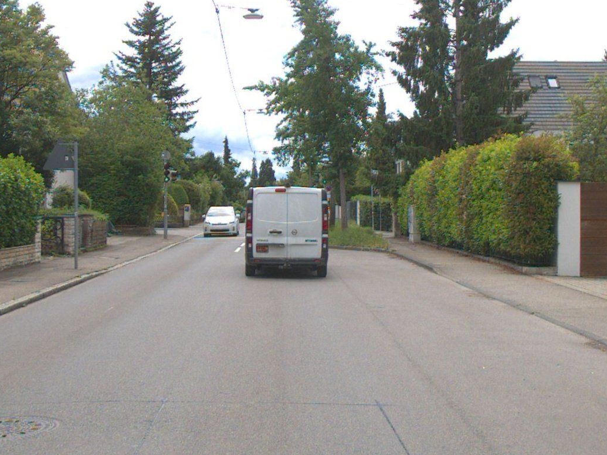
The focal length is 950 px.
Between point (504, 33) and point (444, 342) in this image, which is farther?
point (504, 33)

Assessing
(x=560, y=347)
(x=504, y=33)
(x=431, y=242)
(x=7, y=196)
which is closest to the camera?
(x=560, y=347)

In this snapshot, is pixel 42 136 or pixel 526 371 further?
pixel 42 136

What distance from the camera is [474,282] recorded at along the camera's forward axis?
20.4 metres

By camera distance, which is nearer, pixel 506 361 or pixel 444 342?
pixel 506 361

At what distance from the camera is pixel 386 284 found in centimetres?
2012

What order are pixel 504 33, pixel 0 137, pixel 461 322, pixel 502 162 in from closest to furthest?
pixel 461 322
pixel 502 162
pixel 0 137
pixel 504 33

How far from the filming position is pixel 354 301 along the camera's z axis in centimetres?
1613

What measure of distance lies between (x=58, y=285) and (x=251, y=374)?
411 inches

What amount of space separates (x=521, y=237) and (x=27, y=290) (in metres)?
11.1

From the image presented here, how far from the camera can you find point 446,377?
29.5 feet

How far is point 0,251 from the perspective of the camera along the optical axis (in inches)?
833

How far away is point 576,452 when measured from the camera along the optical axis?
6.21 metres

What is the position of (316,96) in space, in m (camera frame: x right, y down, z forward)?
(0.52, -4.98, 37.83)

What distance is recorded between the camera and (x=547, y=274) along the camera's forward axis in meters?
21.9

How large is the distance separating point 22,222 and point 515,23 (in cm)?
2916

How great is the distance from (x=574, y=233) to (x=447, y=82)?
78.4ft

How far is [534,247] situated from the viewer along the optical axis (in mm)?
21828

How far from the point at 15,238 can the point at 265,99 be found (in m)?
25.3

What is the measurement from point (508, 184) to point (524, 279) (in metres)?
2.85

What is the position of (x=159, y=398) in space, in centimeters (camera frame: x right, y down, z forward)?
(-116, 131, 767)

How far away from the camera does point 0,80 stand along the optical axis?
33.6 meters

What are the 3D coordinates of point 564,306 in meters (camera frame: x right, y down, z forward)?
(4.24, 1.22, 15.39)
